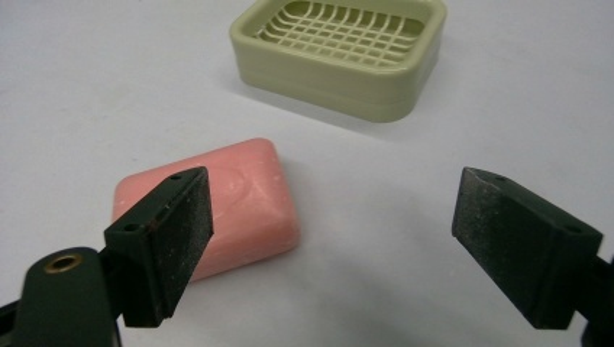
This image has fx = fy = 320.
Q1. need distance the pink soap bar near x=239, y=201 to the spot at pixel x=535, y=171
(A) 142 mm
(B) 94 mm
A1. (A) 142 mm

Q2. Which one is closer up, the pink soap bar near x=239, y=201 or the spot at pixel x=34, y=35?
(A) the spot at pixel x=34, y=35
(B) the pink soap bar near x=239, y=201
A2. (B) the pink soap bar near x=239, y=201

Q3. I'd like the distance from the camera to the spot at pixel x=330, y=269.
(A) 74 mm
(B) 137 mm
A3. (B) 137 mm

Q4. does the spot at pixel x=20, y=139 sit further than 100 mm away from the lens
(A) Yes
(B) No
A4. (A) Yes

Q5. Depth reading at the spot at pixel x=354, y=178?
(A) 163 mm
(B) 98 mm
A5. (A) 163 mm

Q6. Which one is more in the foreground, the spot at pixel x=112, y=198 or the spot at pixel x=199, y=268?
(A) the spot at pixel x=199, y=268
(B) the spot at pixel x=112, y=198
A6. (A) the spot at pixel x=199, y=268

